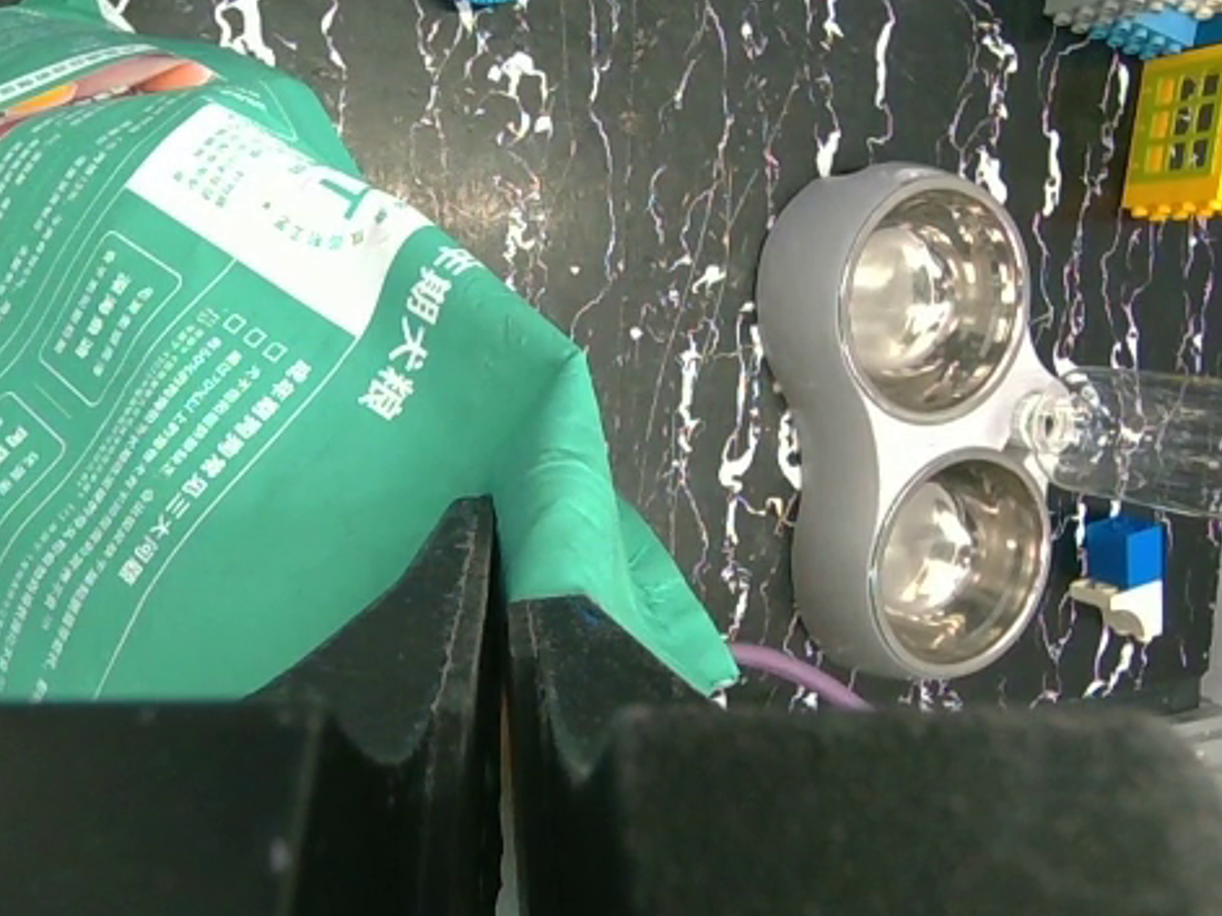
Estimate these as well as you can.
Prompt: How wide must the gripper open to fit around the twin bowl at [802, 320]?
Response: 15.4 cm

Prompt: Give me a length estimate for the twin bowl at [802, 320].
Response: 29.5 cm

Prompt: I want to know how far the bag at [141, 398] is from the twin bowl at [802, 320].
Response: 42.3 cm

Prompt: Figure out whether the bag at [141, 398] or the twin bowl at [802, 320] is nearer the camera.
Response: the bag

